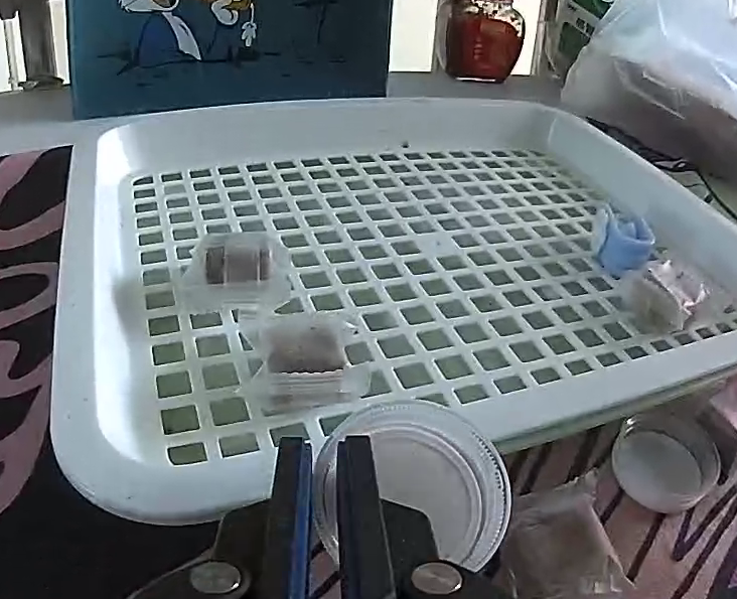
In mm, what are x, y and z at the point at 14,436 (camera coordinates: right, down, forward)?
(-116, 46, 178)

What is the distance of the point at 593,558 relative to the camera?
0.485ft

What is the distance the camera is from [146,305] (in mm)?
226

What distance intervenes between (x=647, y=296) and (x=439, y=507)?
6.27 inches

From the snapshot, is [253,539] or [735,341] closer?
[253,539]

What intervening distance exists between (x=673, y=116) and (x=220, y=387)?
41.4 centimetres

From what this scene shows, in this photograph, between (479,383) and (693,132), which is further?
(693,132)

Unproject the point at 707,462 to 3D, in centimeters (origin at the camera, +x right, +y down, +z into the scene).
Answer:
(12.4, 5.8, 19.5)

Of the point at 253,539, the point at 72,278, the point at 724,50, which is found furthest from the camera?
the point at 724,50

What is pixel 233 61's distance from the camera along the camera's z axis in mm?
446

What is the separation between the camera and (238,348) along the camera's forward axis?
211 mm

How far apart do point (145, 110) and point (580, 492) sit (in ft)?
1.332

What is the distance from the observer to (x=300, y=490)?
0.100 metres

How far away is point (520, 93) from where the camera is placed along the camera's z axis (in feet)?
1.859

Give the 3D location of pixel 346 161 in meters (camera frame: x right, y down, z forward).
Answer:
(-0.012, -0.078, 0.346)

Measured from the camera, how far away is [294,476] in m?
0.104

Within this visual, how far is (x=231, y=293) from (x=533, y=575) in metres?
0.142

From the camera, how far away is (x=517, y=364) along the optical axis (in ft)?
0.718

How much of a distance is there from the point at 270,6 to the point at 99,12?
13.1cm

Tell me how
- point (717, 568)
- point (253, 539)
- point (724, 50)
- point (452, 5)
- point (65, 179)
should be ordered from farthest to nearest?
point (452, 5) > point (724, 50) > point (65, 179) > point (717, 568) > point (253, 539)

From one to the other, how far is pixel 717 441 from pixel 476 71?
0.458 meters

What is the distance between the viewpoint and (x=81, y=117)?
41.3cm

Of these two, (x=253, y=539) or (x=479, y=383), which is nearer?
(x=253, y=539)
